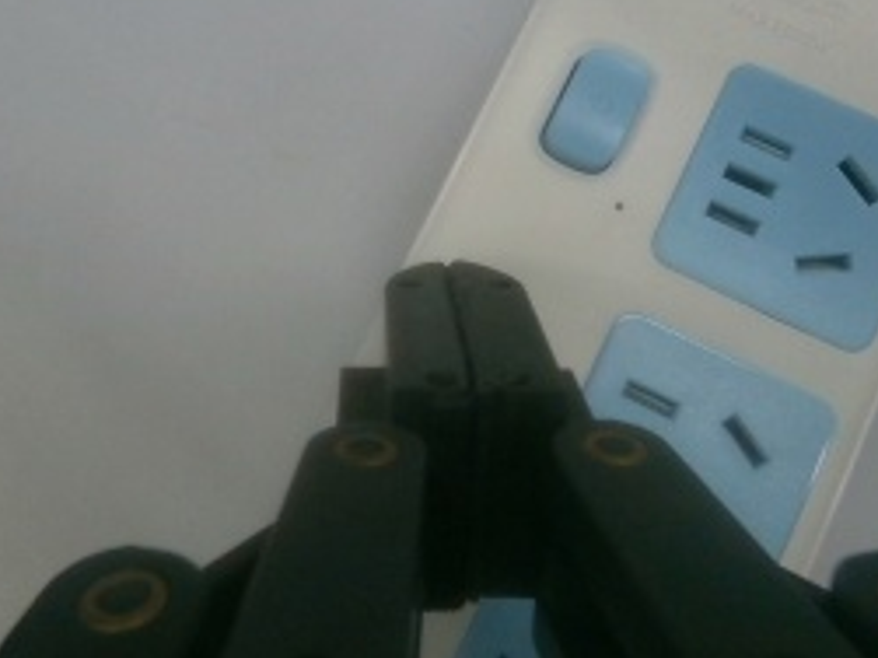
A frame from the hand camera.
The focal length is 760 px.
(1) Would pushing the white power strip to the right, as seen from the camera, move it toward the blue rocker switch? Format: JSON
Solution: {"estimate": "no"}
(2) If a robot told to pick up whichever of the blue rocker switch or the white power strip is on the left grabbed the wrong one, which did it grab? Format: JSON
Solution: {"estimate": "the white power strip"}
